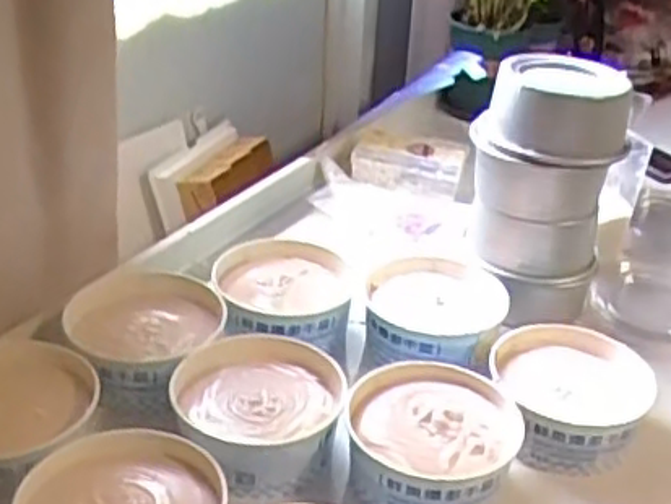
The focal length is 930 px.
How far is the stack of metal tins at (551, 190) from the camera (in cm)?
106.0
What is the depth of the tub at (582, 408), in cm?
92.6
